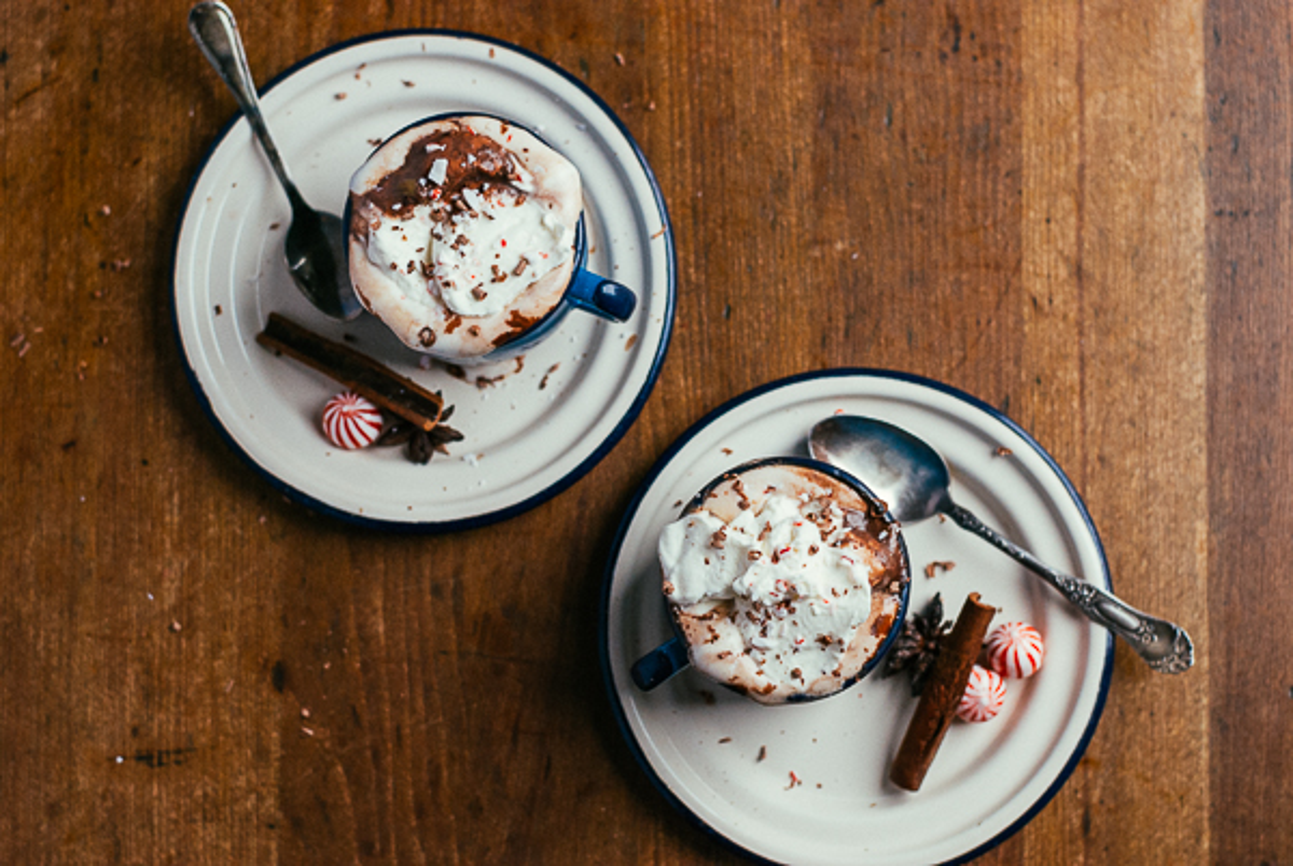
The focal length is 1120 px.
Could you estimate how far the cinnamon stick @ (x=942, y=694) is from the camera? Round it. 16 inches
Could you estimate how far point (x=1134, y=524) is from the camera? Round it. 18 inches
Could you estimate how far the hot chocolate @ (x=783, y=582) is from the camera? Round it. 14 inches
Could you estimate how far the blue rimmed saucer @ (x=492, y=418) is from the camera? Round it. 17 inches
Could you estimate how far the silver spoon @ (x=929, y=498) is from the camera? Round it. 17 inches
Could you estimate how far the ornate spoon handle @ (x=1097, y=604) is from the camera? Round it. 16 inches
